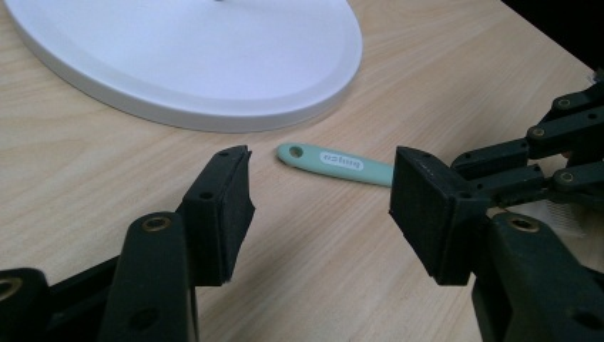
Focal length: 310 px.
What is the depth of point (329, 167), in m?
0.157
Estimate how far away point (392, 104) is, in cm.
21.3
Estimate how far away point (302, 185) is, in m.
0.154
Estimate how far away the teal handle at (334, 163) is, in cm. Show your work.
True size ≈ 1.2 cm
Endpoints: (332, 175), (337, 151)
Size in the image = sqrt((337 - 332)^2 + (175 - 151)^2) = 25 px
Distance = focal length * true size / size in the image = 310 * 1.2 / 25 = 14.9 cm
